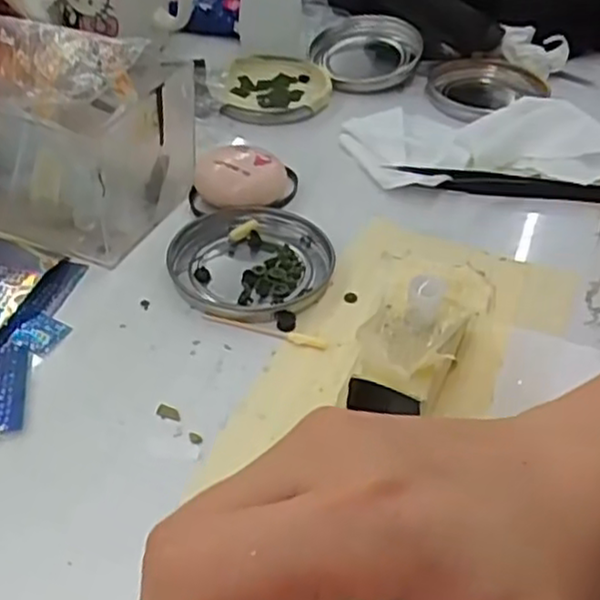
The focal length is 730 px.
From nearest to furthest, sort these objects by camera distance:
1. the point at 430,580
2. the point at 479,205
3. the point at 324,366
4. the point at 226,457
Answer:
the point at 430,580 < the point at 226,457 < the point at 324,366 < the point at 479,205

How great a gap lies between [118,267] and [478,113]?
255 millimetres

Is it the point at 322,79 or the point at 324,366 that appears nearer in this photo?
the point at 324,366

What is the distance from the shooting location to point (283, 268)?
0.357 m

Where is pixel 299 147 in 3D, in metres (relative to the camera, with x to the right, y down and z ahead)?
(-0.001, -0.092, 0.450)

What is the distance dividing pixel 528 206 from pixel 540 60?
0.541 feet

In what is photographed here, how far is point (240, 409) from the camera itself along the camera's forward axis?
29.1 centimetres

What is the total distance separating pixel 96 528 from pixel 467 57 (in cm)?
42.6

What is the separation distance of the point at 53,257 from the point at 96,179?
63 millimetres

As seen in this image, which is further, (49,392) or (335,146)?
(335,146)

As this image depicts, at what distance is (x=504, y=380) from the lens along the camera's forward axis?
0.313m

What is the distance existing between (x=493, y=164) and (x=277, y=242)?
0.144 metres

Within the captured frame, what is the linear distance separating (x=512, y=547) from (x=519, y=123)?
34.9cm

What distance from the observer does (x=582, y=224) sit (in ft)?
1.333

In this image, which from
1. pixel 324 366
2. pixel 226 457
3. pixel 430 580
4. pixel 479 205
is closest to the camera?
pixel 430 580

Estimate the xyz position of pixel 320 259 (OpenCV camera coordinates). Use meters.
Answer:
(0.010, -0.020, 0.368)

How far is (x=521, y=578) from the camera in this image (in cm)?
14.3

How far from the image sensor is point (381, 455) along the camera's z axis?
0.504 feet

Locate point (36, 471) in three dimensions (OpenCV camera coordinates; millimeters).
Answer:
(-99, 64, 265)

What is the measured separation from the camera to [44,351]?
31.1 cm

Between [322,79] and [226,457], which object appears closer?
[226,457]

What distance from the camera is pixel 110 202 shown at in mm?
349

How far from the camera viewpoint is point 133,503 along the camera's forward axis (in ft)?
0.839
